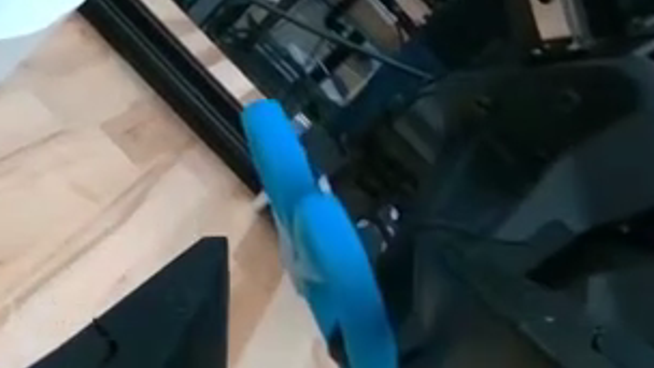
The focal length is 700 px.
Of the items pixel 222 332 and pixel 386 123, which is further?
pixel 386 123

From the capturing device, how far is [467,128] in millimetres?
175

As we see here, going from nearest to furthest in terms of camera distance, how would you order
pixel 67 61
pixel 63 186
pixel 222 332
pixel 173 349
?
pixel 173 349 → pixel 222 332 → pixel 63 186 → pixel 67 61

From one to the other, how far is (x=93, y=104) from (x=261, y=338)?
205 millimetres

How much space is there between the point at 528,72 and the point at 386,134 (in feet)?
1.293

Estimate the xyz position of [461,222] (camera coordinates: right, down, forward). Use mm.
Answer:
(28, 8, 152)

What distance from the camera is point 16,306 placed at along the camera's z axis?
1.073 ft

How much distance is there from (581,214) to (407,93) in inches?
16.03

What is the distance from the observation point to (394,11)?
71.63 inches

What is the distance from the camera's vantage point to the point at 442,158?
0.573 ft

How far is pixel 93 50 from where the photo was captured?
0.545 metres

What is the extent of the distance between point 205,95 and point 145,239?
209mm

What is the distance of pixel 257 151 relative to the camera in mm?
122

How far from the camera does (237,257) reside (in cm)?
50.8

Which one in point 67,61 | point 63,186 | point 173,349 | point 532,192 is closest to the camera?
point 173,349

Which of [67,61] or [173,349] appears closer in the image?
[173,349]

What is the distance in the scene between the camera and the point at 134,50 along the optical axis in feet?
1.890

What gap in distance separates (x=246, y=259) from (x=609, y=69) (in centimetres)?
39.6

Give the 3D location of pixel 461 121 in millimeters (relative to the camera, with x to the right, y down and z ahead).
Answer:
(33, -16, 177)

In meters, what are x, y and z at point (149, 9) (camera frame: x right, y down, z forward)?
(-0.167, -0.163, 0.634)

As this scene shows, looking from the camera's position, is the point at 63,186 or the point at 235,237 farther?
the point at 235,237

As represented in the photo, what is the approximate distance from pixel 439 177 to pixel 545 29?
4.2 centimetres

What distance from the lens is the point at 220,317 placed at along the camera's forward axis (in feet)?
0.290
